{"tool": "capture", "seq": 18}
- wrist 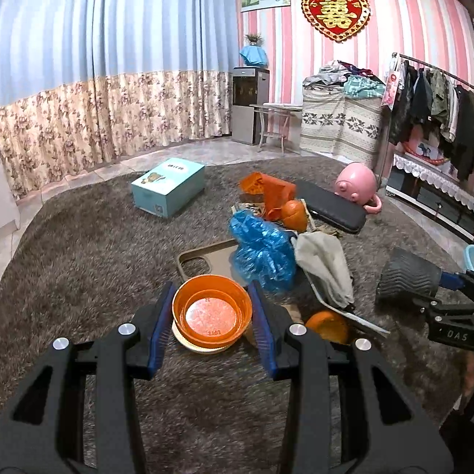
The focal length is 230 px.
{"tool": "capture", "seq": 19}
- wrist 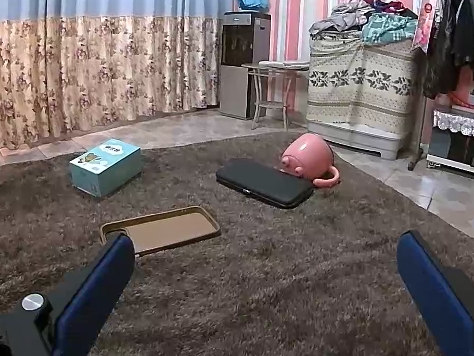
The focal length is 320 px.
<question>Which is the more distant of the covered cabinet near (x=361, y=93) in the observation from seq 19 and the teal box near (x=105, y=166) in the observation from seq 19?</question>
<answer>The covered cabinet</answer>
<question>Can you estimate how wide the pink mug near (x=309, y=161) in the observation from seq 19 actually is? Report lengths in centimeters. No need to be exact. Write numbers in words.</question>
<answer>Ten centimetres</answer>
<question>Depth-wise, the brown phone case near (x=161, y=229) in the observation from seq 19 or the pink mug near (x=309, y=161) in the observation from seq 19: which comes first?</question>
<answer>The brown phone case</answer>
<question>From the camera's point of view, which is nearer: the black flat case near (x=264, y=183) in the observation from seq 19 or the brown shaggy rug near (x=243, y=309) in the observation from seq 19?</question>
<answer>The brown shaggy rug</answer>
